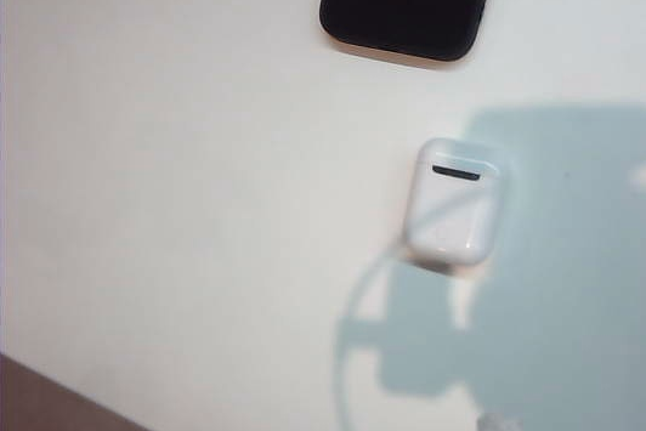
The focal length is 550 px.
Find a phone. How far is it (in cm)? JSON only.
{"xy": [420, 11], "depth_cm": 26.5}
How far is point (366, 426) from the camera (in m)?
0.282
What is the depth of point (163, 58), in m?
0.325
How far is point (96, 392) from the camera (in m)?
0.335
